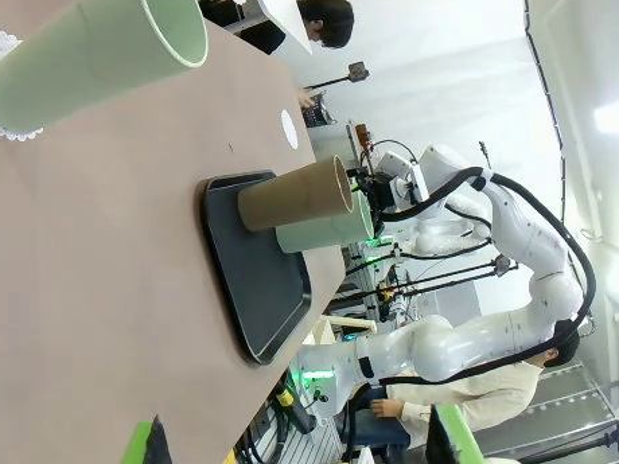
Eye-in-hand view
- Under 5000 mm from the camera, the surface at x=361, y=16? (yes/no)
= Yes.
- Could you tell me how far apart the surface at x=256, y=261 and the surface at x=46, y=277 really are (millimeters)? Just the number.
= 414
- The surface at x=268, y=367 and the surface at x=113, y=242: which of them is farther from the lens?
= surface at x=268, y=367
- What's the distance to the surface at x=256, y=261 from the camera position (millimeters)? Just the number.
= 728
